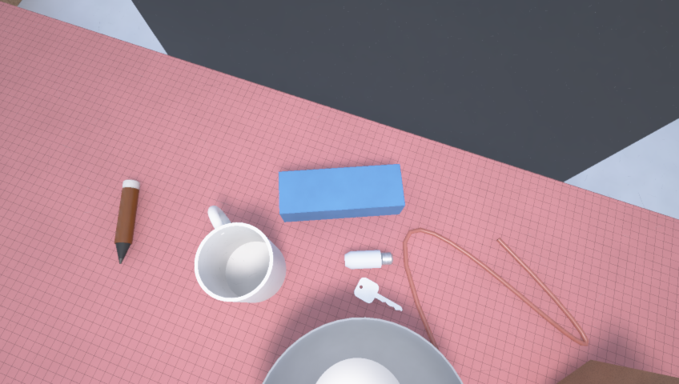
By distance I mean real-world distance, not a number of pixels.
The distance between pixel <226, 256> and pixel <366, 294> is 16.5 cm.
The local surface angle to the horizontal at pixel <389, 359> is 42 deg.
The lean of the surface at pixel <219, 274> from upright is 0 deg.
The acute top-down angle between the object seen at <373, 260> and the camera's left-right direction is 3 deg.
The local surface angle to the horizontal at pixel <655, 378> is 90 deg.
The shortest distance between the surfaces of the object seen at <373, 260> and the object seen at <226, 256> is 6.8 cm.
